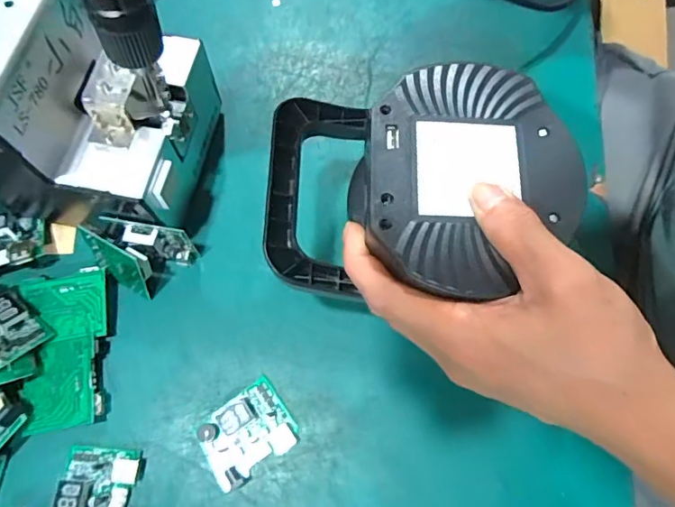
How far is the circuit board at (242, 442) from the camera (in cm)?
32.2
